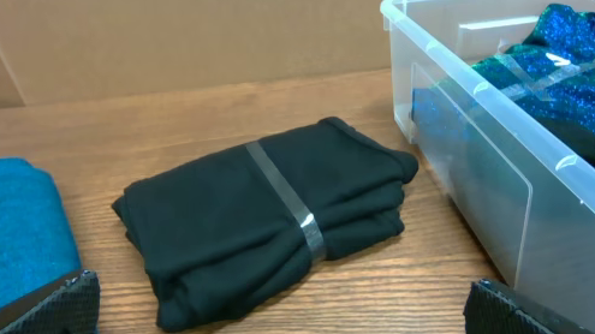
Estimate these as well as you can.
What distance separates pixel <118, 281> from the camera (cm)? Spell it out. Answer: Thirty-one centimetres.
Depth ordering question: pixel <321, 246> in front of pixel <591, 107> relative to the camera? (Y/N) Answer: Y.
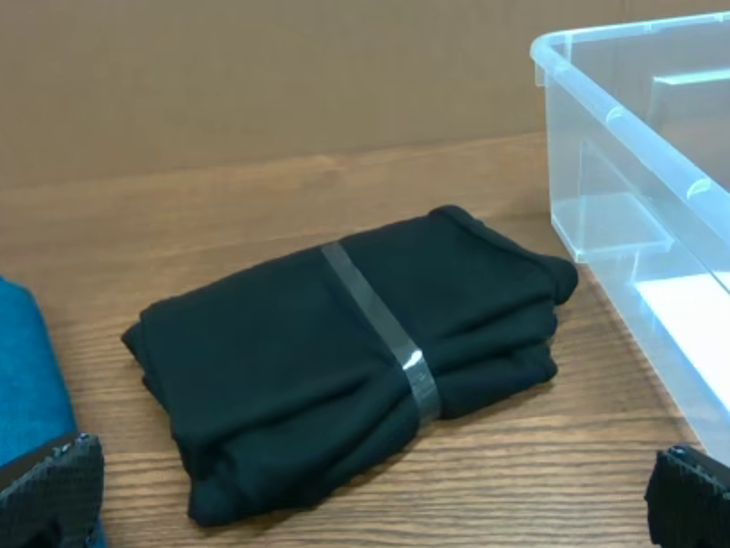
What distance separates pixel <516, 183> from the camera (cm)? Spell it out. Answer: Fifty-one centimetres.
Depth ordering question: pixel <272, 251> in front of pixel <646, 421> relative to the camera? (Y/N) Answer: N.
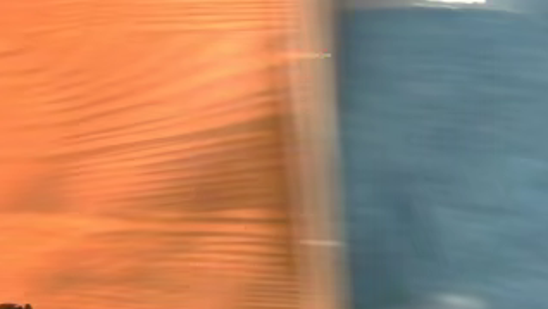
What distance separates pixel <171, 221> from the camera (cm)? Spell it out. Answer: Thirty-eight centimetres.
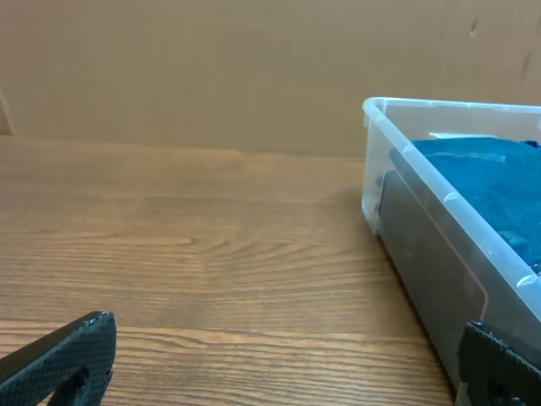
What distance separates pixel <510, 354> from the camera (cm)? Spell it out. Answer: Seven centimetres.
